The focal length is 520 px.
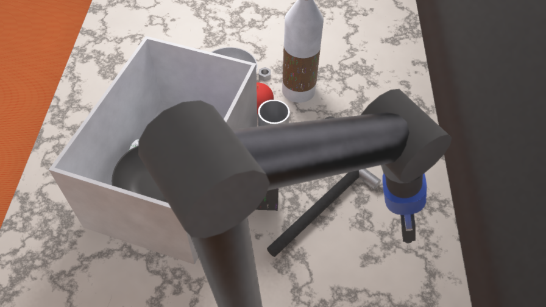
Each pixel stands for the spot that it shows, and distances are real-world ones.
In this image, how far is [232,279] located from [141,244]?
0.621 m

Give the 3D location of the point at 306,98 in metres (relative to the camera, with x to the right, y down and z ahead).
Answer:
(0.085, -0.140, 1.322)

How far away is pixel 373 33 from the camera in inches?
58.64

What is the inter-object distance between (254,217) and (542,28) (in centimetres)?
66.4

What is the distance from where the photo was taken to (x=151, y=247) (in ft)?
3.492

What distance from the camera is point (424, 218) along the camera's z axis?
113.2cm

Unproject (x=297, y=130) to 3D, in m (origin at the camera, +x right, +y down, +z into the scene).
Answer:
(0.020, -0.019, 0.425)

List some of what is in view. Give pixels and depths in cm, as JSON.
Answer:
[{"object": "hammer", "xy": [321, 208], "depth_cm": 111.8}, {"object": "nut", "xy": [264, 71], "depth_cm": 138.1}]

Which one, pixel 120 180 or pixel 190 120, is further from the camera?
pixel 120 180

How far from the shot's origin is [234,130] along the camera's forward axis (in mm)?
397

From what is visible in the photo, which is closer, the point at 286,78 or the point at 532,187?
the point at 532,187

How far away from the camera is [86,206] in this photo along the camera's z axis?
1.007m

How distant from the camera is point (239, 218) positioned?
388 mm

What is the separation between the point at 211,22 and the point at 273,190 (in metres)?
0.659

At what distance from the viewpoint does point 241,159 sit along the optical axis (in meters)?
0.352

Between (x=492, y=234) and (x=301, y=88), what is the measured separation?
549 mm

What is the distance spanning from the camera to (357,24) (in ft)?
4.956

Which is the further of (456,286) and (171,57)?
(171,57)
